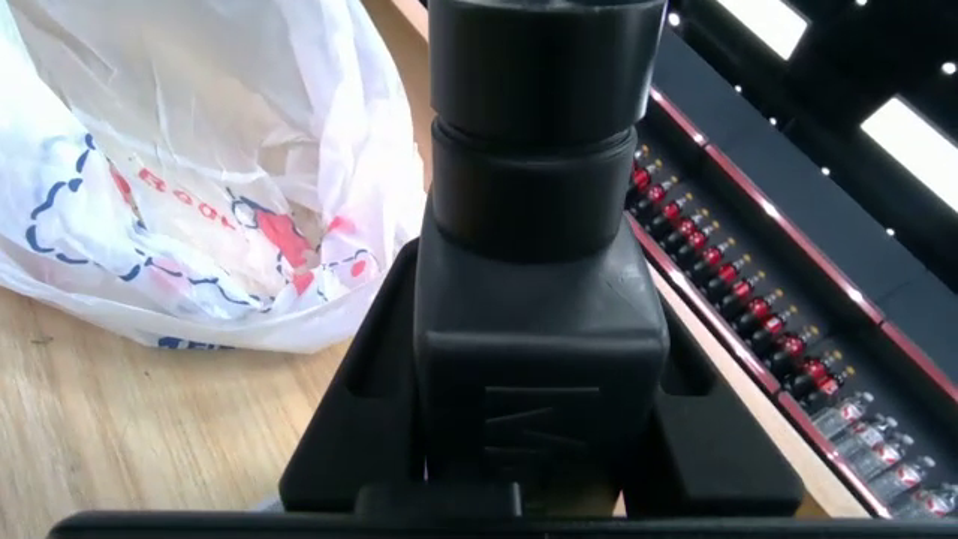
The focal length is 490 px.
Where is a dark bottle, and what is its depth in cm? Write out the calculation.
Location: (734, 304)
Edges: (723, 315), (760, 271)
Apparent span = √((760 - 723)² + (315 - 271)²) = 57 px
Real span ≈ 21.3 cm
Distance = focal length × real span / apparent span = 490 × 21.3 / 57 = 183.1 cm
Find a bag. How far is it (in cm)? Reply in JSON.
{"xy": [214, 196], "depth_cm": 28.8}
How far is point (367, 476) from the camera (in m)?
0.066
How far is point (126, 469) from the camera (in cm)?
14.8
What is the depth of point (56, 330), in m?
0.159
